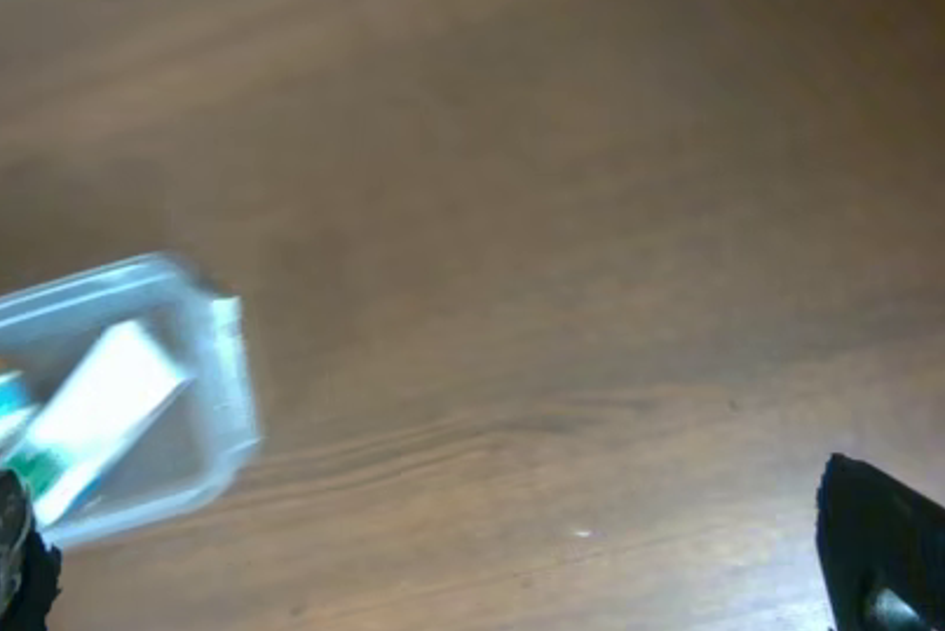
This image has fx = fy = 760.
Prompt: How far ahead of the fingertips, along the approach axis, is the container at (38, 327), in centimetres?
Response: Approximately 33.5 centimetres

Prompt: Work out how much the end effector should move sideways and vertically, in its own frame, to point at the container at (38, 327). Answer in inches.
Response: 8.9 inches to the left, then 7.1 inches down

